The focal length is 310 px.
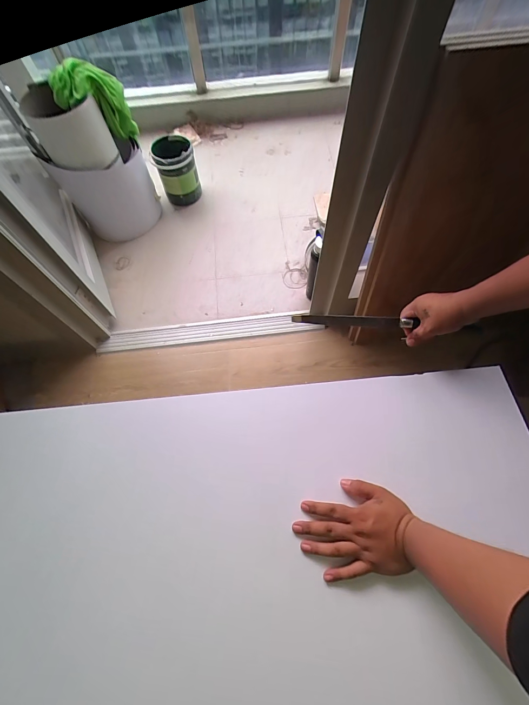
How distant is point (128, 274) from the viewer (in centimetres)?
127.6

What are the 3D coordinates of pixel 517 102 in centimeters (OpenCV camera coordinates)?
(42.1, -41.6, 52.2)

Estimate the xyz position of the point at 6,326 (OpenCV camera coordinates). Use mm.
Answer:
(-755, -75, 917)

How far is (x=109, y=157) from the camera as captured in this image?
113.1cm

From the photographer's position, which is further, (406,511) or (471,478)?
(471,478)

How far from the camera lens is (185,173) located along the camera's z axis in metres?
1.27

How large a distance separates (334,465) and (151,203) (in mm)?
1275

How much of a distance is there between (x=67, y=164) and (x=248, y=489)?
1.25 metres

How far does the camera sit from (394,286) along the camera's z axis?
83.8cm

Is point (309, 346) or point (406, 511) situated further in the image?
point (309, 346)

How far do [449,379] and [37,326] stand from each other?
106.0 centimetres

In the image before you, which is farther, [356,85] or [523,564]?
[356,85]

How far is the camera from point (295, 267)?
47.46 inches

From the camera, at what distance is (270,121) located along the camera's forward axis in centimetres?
148.4

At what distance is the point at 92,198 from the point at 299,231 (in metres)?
0.80

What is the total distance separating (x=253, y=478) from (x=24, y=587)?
0.41 m

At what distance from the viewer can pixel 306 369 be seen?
1.01 m

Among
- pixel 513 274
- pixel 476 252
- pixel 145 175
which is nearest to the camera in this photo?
pixel 513 274

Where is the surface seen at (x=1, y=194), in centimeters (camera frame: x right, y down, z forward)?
(-57.2, -34.3, 68.3)

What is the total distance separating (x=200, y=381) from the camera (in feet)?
3.36

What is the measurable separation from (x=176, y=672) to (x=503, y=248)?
1.05 metres

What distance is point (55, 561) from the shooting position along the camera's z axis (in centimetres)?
53.6

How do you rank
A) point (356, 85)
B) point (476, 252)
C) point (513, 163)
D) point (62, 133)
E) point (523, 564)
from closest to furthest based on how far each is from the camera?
point (523, 564), point (356, 85), point (513, 163), point (476, 252), point (62, 133)
